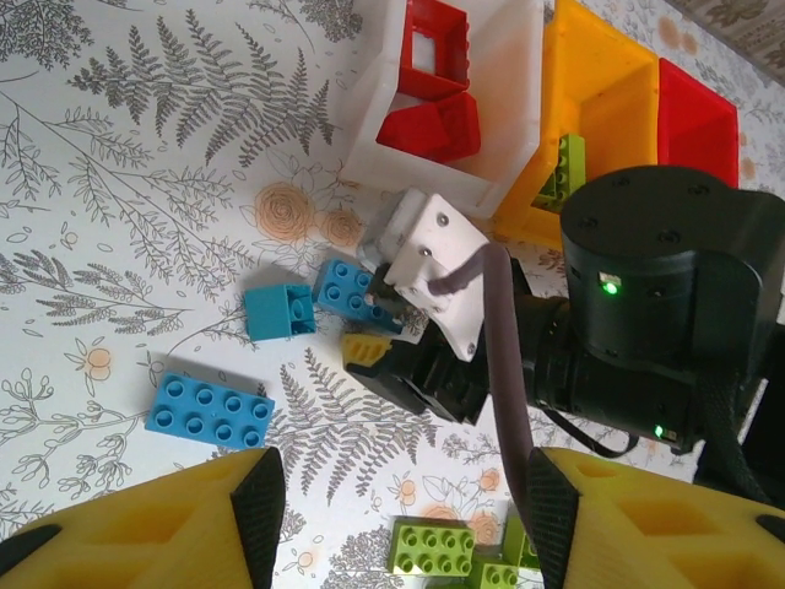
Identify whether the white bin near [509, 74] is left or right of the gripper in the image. Right
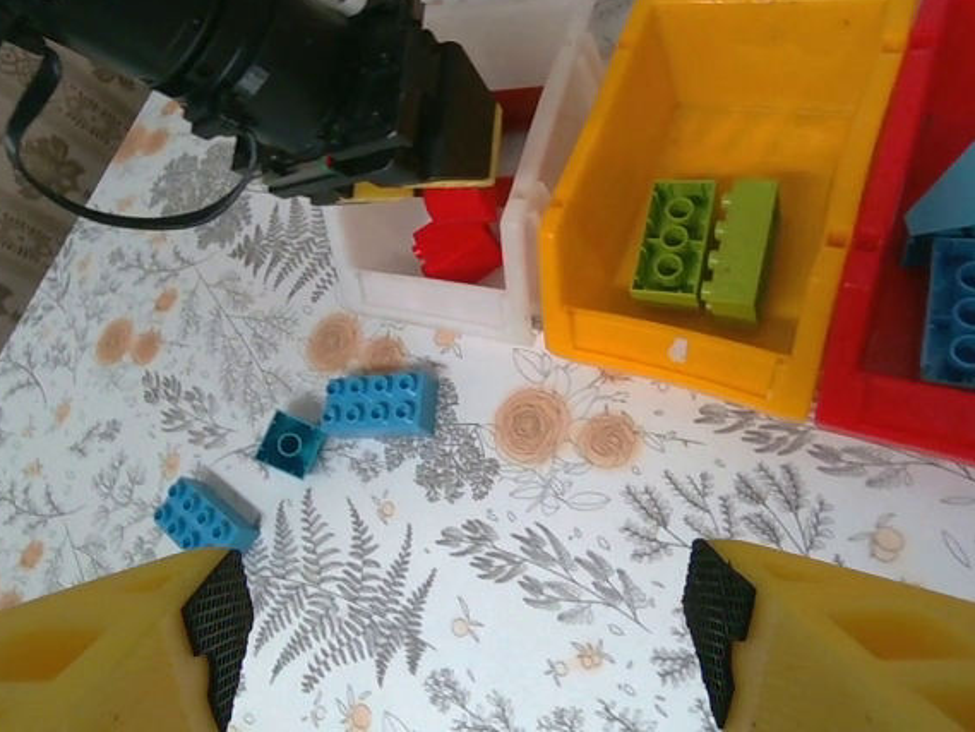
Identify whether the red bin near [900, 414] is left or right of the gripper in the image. Right
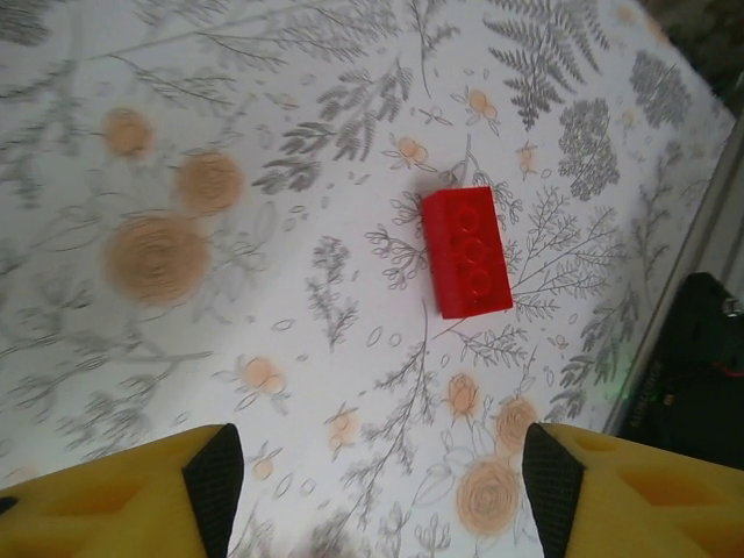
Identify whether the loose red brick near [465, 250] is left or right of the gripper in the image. Right
